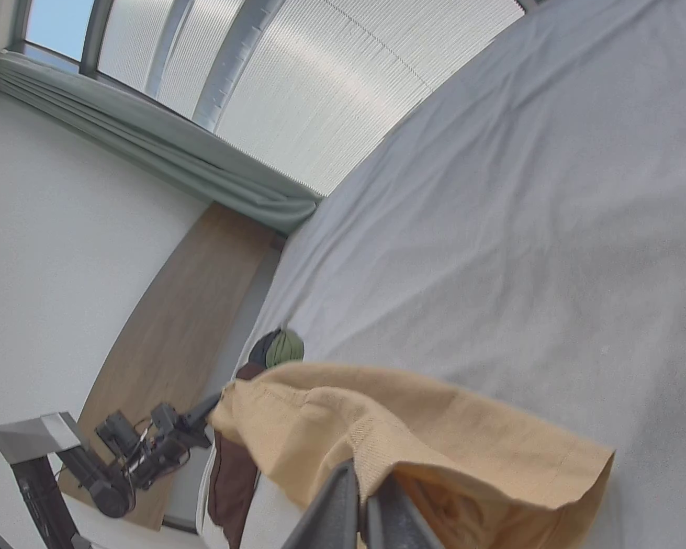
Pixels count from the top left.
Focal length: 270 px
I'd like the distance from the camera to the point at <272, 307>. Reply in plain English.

The point at <272, 307> lies at roughly 38.6in from the camera.

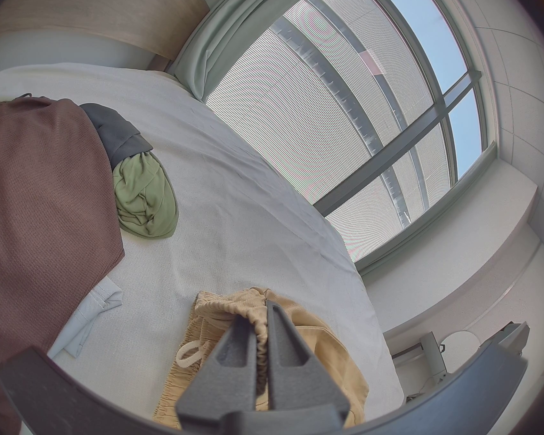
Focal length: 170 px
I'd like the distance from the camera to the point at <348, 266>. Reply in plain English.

The point at <348, 266> lies at roughly 41.3in from the camera.

